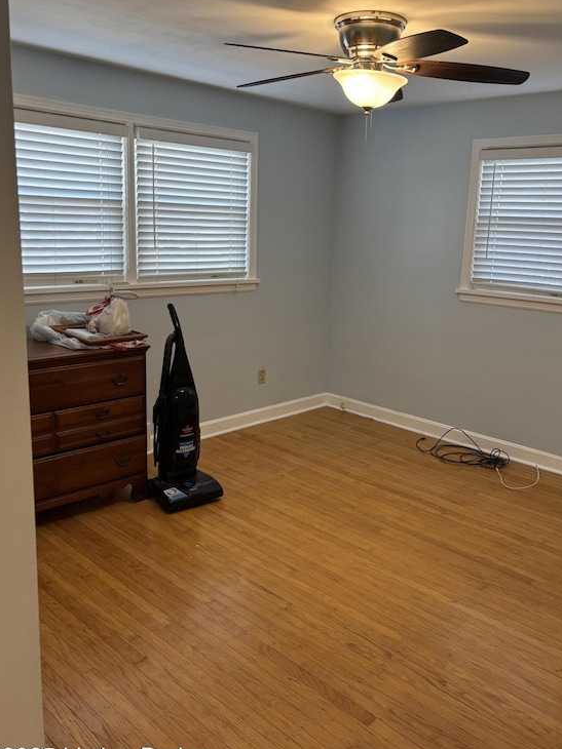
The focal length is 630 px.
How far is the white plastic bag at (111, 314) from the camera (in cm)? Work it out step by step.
Opposite edges: (88, 317), (130, 317)
Real size ≈ 23.1 cm
Size in the image = 130 - 88 = 42 px
Distance from the camera = focal length · real size / size in the image = 630 · 23.1 / 42 = 346.5 cm
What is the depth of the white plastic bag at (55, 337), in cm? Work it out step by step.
Opposite edges: (29, 326), (86, 347)
Real size ≈ 32.9 cm
Size in the image = √((86 - 29)² + (347 - 326)²) = 61 px
Distance from the camera = focal length · real size / size in the image = 630 · 32.9 / 61 = 339.8 cm
